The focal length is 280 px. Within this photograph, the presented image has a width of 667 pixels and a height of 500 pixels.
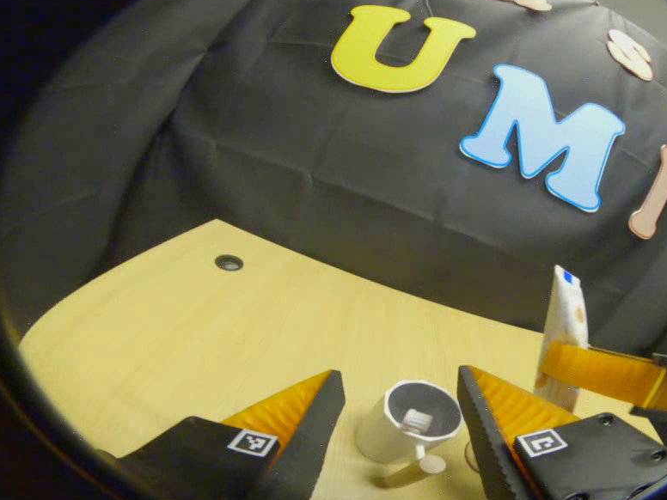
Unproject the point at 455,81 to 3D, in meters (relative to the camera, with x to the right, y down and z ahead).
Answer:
(0.243, -0.432, 0.458)

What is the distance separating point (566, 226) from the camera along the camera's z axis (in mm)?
496

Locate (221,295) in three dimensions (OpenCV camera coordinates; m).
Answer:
(-0.194, 0.086, 0.436)

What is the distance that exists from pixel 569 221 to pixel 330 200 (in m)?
0.600

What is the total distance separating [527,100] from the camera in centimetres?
41.7

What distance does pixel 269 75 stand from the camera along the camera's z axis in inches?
21.86

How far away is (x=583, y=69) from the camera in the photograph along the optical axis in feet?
1.050

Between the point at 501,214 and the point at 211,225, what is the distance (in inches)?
27.89

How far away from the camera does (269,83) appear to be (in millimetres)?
565

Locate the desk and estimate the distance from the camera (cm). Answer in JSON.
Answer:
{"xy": [190, 336], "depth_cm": 33.2}

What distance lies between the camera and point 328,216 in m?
0.642

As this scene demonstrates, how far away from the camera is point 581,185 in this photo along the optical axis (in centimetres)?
44.3

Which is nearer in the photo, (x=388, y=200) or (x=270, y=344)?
(x=270, y=344)

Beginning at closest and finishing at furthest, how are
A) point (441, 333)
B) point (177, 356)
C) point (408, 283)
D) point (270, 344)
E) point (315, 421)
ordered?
point (315, 421)
point (177, 356)
point (270, 344)
point (441, 333)
point (408, 283)

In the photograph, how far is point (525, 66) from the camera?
0.382 metres

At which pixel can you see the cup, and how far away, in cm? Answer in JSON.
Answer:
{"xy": [396, 435], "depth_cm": 19.5}

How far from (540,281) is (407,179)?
1.516 feet

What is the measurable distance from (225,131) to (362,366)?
69.4 centimetres

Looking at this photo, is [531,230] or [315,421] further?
[531,230]
